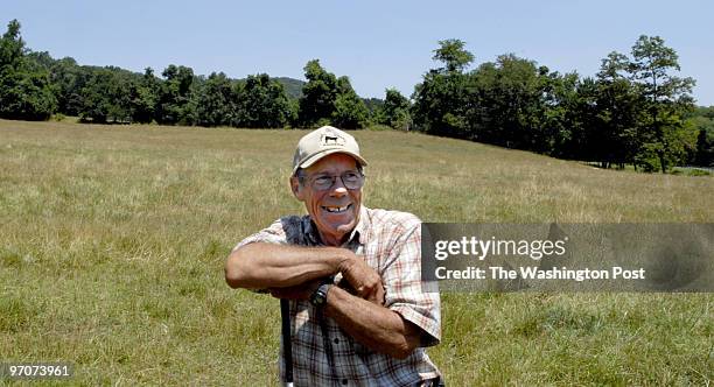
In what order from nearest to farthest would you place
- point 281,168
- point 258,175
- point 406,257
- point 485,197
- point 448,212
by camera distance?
point 406,257 → point 448,212 → point 485,197 → point 258,175 → point 281,168

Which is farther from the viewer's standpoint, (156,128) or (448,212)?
(156,128)

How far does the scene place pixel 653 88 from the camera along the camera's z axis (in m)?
58.8

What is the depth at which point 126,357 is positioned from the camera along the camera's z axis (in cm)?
434

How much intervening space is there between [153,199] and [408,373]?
1070 centimetres

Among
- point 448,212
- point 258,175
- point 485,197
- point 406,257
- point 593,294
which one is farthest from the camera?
point 258,175

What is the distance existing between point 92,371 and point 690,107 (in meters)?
63.7

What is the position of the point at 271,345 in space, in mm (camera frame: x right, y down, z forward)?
(-703, 1248, 4703)

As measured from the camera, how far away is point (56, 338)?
4.49 m

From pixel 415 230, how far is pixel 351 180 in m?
0.36

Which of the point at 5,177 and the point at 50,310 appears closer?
the point at 50,310

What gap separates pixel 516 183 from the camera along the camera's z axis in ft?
67.5

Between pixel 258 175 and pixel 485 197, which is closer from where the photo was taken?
pixel 485 197

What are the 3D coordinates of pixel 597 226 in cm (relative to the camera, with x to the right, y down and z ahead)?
(431, 60, 1027)

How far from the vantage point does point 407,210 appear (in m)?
12.3

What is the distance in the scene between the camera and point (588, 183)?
71.5ft

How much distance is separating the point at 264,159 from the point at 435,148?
31.6 metres

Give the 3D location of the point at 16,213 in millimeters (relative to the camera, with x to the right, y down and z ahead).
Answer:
(-5603, 336, 9453)

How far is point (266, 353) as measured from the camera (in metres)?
4.57

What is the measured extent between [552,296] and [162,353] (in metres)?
3.84

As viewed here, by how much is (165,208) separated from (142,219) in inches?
54.0

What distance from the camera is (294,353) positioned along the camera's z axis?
100 inches

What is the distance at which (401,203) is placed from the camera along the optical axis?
13469 millimetres
